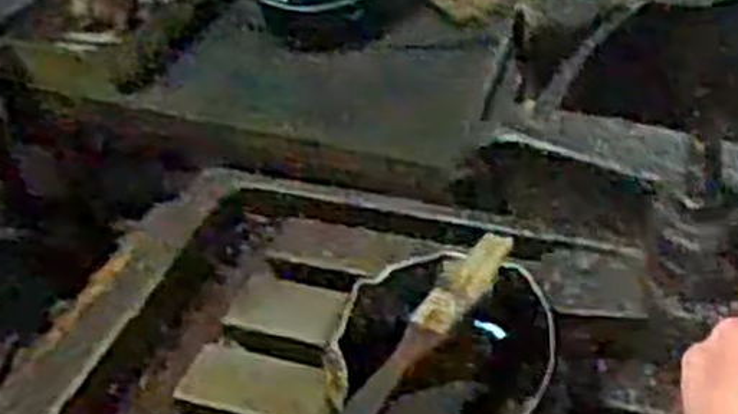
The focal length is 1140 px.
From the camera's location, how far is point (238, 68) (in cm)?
156.8

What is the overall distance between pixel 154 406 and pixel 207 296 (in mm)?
71

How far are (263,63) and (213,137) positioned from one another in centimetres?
24.5

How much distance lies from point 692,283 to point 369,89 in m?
1.032

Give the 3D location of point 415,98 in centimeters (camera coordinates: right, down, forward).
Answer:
(6.0, -14.1, 148.5)

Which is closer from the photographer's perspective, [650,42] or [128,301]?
[128,301]

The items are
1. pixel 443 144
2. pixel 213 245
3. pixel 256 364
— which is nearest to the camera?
pixel 256 364

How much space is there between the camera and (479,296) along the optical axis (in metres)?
0.516

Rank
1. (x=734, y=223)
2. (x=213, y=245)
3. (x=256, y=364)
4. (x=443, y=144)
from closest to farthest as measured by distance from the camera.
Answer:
(x=734, y=223), (x=256, y=364), (x=213, y=245), (x=443, y=144)

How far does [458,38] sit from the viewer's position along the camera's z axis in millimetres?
1554

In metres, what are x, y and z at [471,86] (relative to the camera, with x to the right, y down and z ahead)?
(0.136, -0.160, 1.509)

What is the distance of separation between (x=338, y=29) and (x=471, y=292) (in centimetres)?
103.9

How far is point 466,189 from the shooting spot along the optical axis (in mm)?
696

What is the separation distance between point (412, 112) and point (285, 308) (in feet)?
2.792

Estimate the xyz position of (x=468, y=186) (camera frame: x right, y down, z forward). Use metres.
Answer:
(0.061, -0.013, 0.699)

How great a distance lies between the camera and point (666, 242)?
486mm

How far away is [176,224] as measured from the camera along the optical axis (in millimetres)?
670

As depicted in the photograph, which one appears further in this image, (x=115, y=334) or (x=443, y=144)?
(x=443, y=144)

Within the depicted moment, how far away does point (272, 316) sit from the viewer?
63.4 centimetres

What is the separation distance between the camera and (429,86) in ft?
4.912

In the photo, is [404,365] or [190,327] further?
[190,327]

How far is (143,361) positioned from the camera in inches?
24.86

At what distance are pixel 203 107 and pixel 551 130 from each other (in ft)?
3.033
